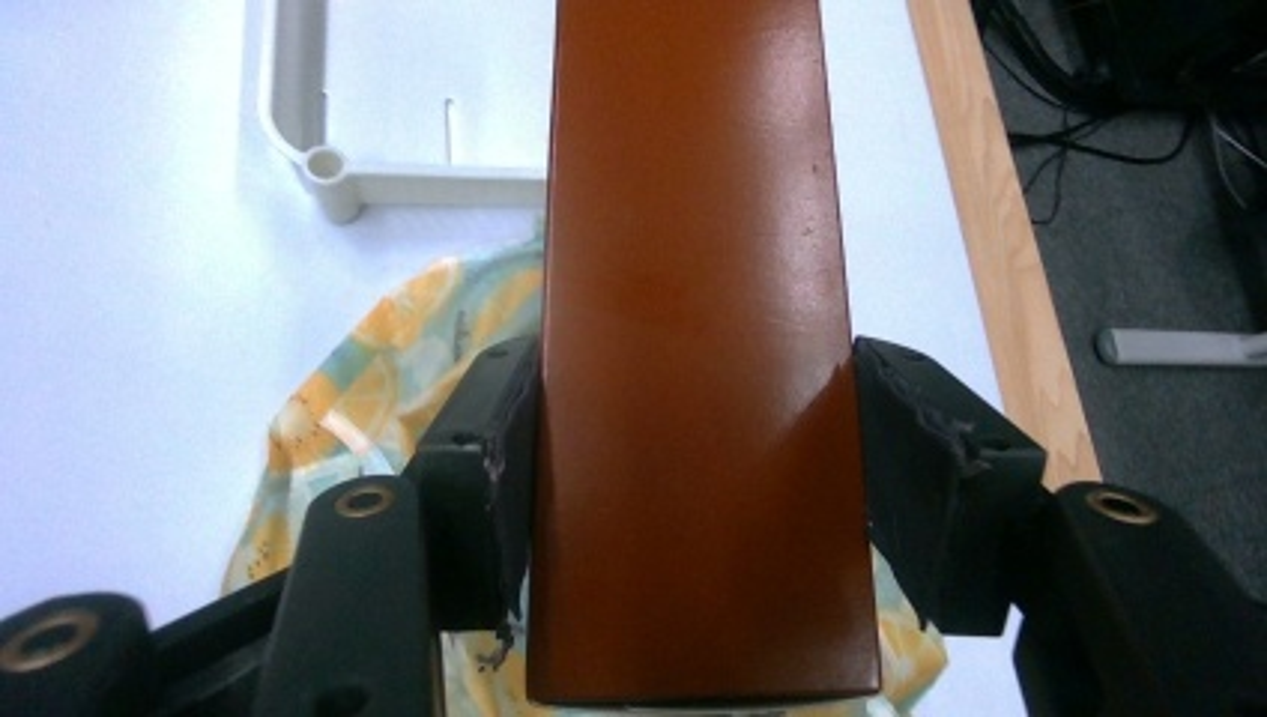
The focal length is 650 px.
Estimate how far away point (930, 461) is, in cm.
7.2
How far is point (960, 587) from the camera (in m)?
0.07
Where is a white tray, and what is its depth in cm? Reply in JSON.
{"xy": [321, 165], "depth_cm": 24.9}
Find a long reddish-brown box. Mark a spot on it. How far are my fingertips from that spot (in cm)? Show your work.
Where the fingertips would meet: at (683, 395), depth ≈ 11.2 cm
Long reddish-brown box: at (688, 342), depth ≈ 8.6 cm
Forward = object depth - fingertip depth = 8.6 - 11.2 = -2.6 cm
Right of the fingertips ≈ -0.1 cm
Down from the fingertips ≈ -0.9 cm
Total distance = √(forward² + right² + down²) = √((-2.6)² + (-0.1)² + (-0.9)²) = 2.8 cm
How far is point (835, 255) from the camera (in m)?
0.09
